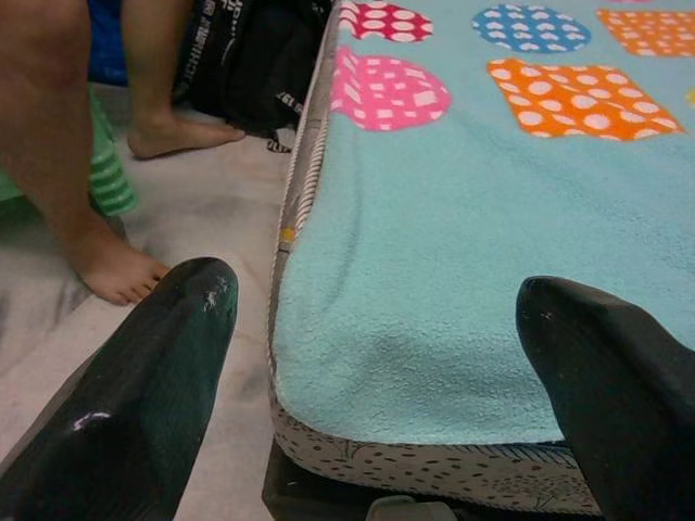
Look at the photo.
Between the point at (453,121) and the point at (416,325), the nearer to the camera turns out to be the point at (416,325).
For the point at (523,496) versus the point at (411,314), closer to the camera is the point at (411,314).
The camera is separated from the point at (173,331) by seven centimetres.
Seen from the camera, the point at (618,269) lies at a depth of twenty-five centimetres.
